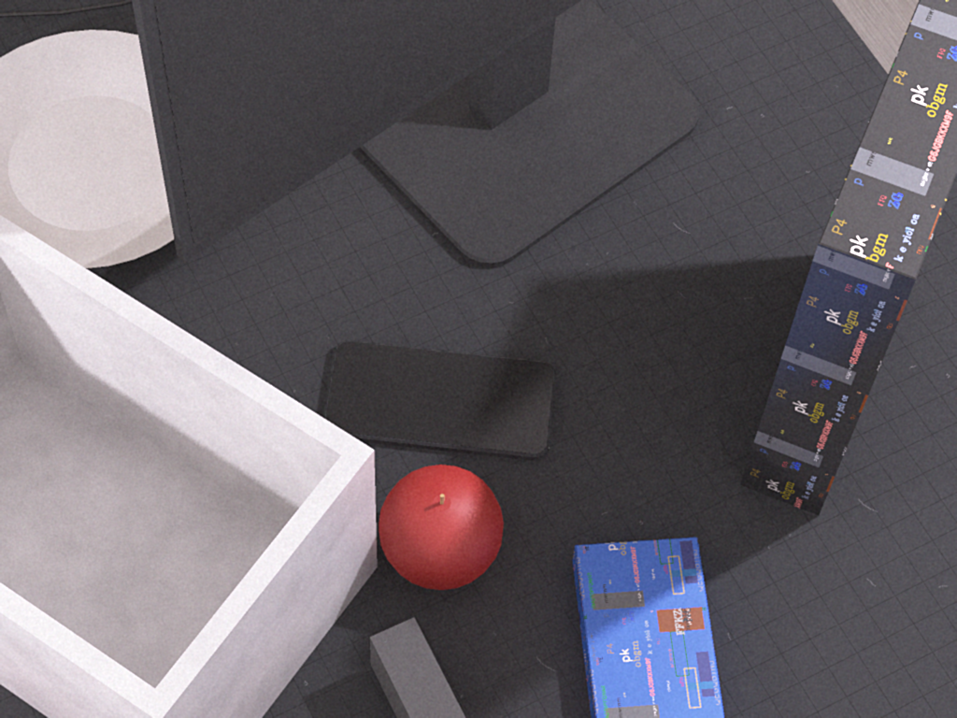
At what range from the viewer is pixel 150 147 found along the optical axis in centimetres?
152.0

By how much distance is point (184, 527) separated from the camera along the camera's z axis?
4.517 ft

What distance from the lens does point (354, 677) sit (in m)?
1.334

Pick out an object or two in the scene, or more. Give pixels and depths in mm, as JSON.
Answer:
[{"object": "box", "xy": [863, 267], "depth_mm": 1145}]

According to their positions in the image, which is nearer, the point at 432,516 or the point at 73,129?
the point at 432,516

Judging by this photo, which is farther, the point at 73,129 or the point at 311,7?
the point at 73,129

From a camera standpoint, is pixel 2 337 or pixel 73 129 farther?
pixel 73 129

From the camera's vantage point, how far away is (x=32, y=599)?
134.9 cm

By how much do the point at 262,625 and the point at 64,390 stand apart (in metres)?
0.293

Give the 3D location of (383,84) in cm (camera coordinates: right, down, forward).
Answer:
(-6.1, -17.6, 135.4)

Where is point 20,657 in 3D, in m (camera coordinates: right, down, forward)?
(-0.267, 0.174, 1.228)

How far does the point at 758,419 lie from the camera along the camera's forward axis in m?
1.433

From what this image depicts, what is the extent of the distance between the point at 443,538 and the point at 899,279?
0.338m

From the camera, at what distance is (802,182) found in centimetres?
152.8

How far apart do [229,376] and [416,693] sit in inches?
8.84

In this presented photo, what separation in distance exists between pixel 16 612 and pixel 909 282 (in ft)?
1.713

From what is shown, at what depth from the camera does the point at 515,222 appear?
4.894ft

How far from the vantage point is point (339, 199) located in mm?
1508
